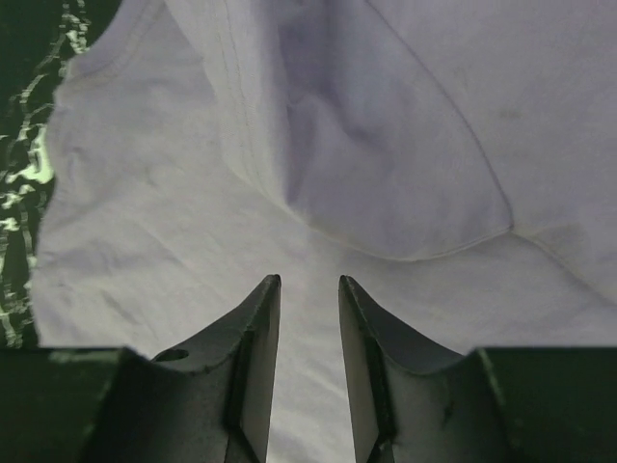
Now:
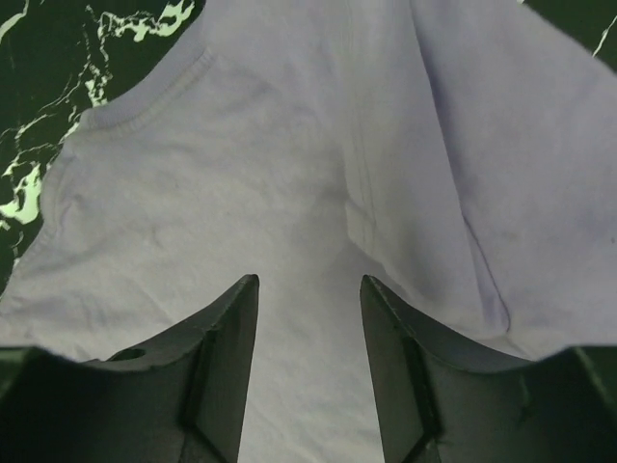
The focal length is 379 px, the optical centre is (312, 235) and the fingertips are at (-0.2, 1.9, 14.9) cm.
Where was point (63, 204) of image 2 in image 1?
[65, 157]
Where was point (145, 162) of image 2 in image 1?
[128, 103]
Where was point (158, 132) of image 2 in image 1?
[135, 70]
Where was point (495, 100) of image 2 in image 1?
out of view
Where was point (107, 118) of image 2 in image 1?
[89, 64]
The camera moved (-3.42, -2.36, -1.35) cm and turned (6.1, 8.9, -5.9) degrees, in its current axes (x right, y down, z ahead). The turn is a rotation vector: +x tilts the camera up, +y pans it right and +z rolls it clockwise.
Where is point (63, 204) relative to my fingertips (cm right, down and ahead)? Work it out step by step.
Match in image 1: (65, 157)
Lens distortion: small
Corrected for the turn = (65, 157) rotated by (-6.1, -8.9, 5.9) degrees = (-14, 161)
Parallax in x = -14 - 63 = -77 px
Pixels from centre = -14 - 312 = -326 px
Depth = (focal length × move right - pixels from centre × move ahead) / parallax = (379 × (-3.42) - (-326) × (-1.35)) / (-77) = (-1296.18 - 440.1) / (-77) = -1736.28 / (-77) = 22.5 cm
Right of the camera ≈ -15.0 cm
Down from the camera ≈ -1.9 cm
Offset = (right, down, depth) - fingertips = (-15.0, -1.9, 22.5) - (-0.2, 1.9, 14.9) = (-14.8, -3.8, 7.6) cm
Is that point where the fingertips would close? no
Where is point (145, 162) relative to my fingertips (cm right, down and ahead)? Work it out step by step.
Match in image 1: (128, 103)
Lens distortion: small
Corrected for the turn = (128, 103) rotated by (-6.1, -8.9, 5.9) degrees = (71, 115)
Parallax in x = 71 - 145 = -74 px
Pixels from centre = 71 - 312 = -241 px
Depth = (focal length × move right - pixels from centre × move ahead) / parallax = (379 × (-3.42) - (-241) × (-1.35)) / (-74) = (-1296.18 - 325.35) / (-74) = -1621.53 / (-74) = 21.9 cm
Right of the camera ≈ -9.8 cm
Down from the camera ≈ -4.3 cm
Offset = (right, down, depth) - fingertips = (-9.8, -4.3, 21.9) - (-0.2, 1.9, 14.9) = (-9.6, -6.2, 7.0) cm
Is that point where the fingertips would close? no
